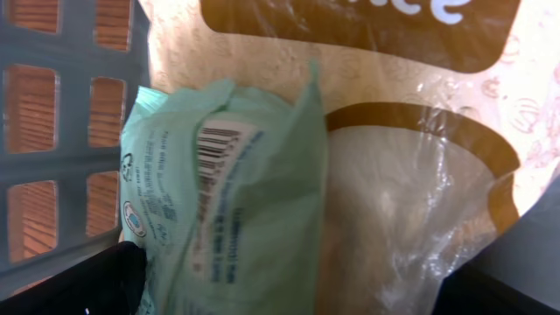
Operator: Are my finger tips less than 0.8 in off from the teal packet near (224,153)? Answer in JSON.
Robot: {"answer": false}
